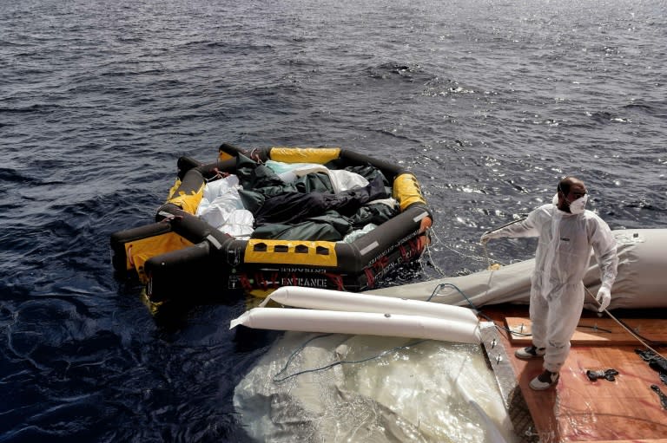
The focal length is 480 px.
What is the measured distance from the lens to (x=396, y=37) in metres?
27.1

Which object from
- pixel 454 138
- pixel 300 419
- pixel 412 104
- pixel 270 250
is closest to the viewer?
pixel 300 419

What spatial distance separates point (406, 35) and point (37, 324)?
25.7 meters

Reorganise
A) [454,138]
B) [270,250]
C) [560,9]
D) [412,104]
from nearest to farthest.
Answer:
[270,250] → [454,138] → [412,104] → [560,9]

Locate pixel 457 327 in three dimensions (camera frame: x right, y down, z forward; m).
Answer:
(1.40, 1.20, 5.39)

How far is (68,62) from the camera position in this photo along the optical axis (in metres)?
20.0

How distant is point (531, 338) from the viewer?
5.32 metres

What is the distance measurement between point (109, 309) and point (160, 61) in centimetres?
1713

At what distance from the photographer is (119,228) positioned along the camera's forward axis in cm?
896

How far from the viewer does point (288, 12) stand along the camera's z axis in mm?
35969

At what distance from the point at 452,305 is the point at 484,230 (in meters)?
3.47

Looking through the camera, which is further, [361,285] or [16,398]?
[361,285]

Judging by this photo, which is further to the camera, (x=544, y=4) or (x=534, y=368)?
(x=544, y=4)

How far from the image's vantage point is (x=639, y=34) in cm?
2958

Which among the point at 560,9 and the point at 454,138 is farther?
the point at 560,9

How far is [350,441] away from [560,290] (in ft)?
7.94

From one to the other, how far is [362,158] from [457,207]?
7.23 ft

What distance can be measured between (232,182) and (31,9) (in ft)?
111

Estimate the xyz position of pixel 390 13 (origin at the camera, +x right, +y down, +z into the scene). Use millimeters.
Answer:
(4369, -16008, 36500)

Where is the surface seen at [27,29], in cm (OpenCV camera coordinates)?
(-1708, -1076, 2652)

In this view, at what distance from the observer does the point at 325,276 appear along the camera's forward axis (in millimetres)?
6816

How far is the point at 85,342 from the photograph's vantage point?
20.6 feet

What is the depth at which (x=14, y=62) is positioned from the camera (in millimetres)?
19688
